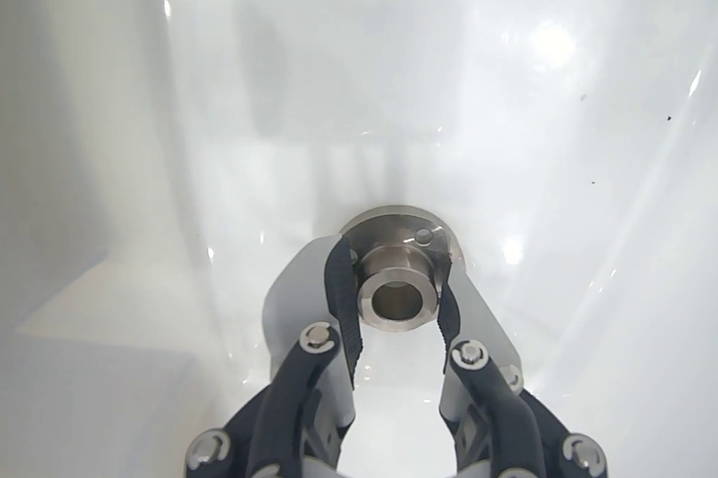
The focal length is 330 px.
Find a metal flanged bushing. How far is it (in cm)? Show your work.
Position in the image: (405, 252)
Edges: (392, 206), (420, 325)
Size in pixels = sqrt((420 - 392)**2 + (325 - 206)**2) = 122 px
True size ~ 4.6 cm
Distance from the camera = focal length * true size / size in pixels = 330 * 4.6 / 122 = 12.4 cm
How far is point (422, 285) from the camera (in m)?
0.118
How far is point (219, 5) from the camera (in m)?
0.091
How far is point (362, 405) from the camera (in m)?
0.189
